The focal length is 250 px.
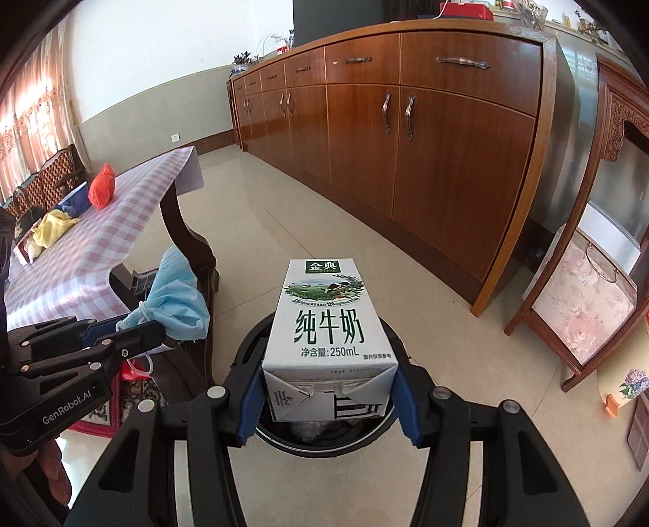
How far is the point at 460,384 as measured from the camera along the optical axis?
0.505 m

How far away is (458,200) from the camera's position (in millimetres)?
556

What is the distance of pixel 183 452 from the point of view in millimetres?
401

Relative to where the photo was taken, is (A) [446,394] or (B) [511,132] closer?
(A) [446,394]

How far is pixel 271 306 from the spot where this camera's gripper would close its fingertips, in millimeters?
610

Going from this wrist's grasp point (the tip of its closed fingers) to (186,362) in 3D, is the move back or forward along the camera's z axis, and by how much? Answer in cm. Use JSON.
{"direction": "forward", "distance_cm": 24.5}

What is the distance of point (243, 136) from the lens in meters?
1.900

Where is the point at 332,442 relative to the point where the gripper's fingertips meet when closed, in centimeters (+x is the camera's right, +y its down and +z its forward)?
(0.8, 29.1, 29.6)

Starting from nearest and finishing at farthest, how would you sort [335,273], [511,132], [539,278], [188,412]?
[188,412]
[335,273]
[511,132]
[539,278]

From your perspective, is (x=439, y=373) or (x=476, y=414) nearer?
(x=476, y=414)

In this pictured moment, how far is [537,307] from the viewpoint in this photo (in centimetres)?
49.7

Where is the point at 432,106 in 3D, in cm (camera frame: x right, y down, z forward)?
(26.3, -43.4, 47.0)

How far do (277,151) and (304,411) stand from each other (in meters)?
1.606

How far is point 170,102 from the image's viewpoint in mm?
1685

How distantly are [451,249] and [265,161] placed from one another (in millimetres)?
1566

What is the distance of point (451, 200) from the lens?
1.888 feet

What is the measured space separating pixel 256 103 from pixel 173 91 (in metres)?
1.323

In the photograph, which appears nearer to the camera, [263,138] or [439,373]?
[439,373]

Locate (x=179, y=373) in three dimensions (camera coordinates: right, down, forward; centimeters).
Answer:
(-24.8, 15.8, 34.2)

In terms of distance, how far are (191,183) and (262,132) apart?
117.6cm

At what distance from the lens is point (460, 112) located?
1.374 feet

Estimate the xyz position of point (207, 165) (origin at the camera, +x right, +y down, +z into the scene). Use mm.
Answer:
(-1074, -1022, 1881)

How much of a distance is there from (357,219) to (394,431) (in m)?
0.815

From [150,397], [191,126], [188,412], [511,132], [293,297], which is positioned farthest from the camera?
[191,126]

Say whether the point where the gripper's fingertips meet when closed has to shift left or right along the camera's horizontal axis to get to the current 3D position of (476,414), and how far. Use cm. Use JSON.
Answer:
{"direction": "right", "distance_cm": 5.0}

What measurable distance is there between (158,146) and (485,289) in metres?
2.986

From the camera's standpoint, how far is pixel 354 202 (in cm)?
98.7
